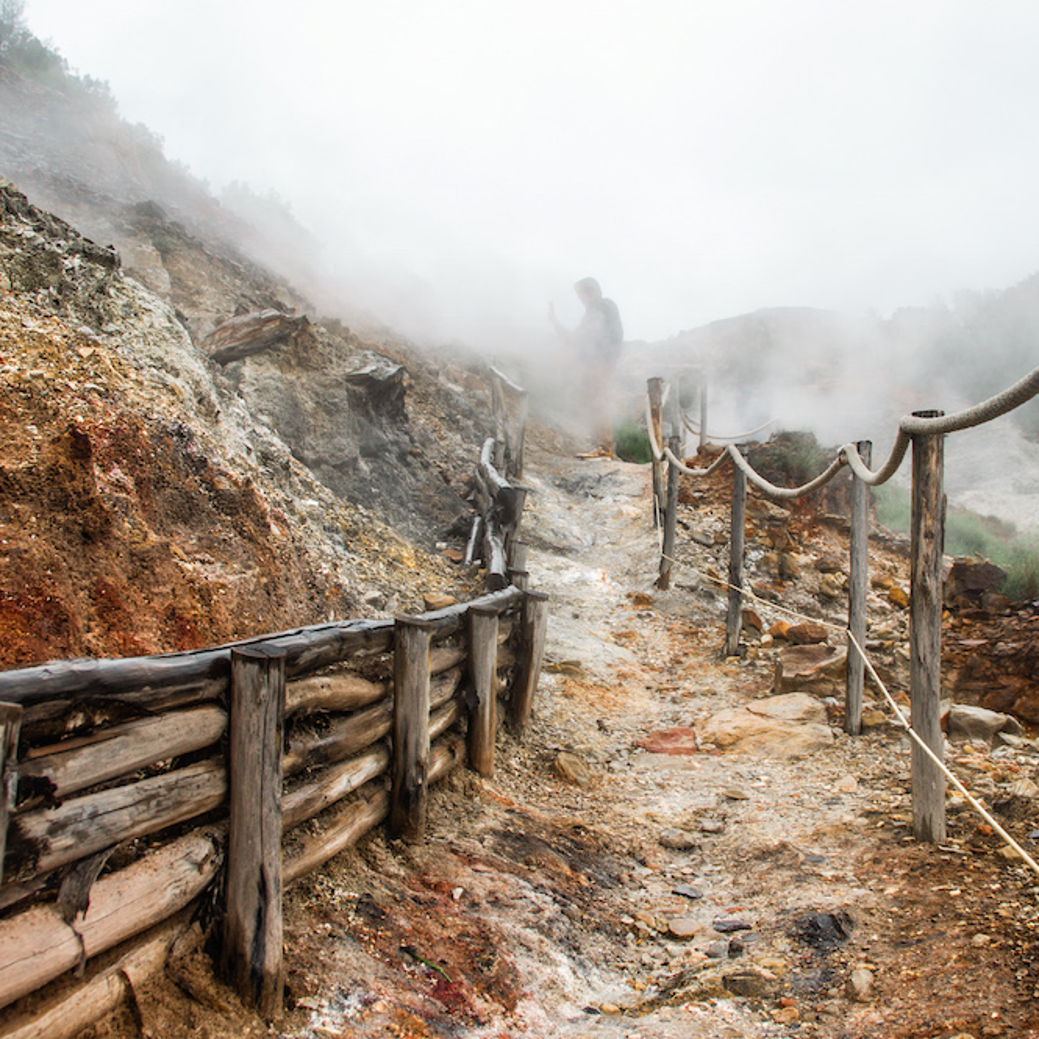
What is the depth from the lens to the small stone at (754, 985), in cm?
277.9
